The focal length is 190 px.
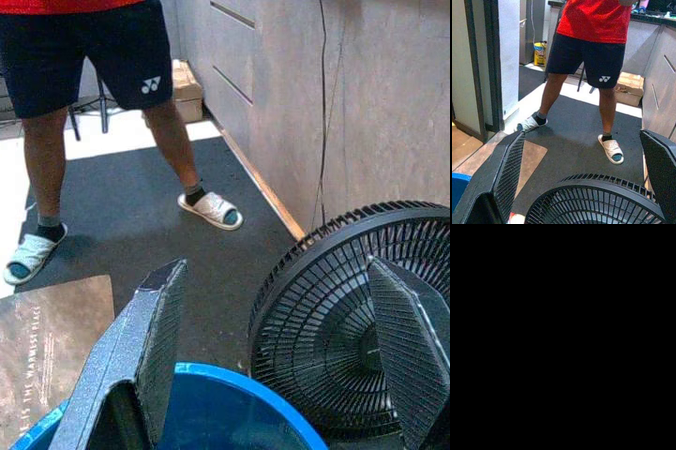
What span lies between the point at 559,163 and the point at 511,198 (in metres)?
1.073

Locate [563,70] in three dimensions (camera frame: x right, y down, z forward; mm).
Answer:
(-4, -243, 1095)

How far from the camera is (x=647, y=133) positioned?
0.103 meters

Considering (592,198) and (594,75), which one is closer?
(592,198)

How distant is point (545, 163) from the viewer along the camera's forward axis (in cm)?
111.5

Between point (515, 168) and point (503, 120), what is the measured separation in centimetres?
124.9

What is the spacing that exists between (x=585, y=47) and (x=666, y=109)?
58.5 centimetres

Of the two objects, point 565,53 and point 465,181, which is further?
point 565,53

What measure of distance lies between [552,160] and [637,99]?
1126 mm

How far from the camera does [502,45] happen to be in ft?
3.458

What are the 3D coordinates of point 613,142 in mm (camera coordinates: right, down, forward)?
(327, 204, 1250)

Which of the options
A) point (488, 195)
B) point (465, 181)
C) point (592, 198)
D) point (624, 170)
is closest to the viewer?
point (488, 195)

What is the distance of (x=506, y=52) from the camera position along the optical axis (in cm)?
111.3

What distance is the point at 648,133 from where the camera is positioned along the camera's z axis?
102mm

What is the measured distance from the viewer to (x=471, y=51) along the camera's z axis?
3.012 feet

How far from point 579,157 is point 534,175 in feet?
1.019

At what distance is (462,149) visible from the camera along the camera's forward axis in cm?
113.2

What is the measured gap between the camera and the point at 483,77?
1.072m

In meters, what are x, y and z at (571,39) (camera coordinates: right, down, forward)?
(0.040, -0.383, 0.989)

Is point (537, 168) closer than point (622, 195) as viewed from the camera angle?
No

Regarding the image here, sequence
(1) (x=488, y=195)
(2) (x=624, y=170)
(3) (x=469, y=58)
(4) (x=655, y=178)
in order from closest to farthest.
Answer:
(1) (x=488, y=195), (4) (x=655, y=178), (3) (x=469, y=58), (2) (x=624, y=170)

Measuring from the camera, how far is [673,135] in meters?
0.891

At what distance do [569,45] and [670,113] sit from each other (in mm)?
647
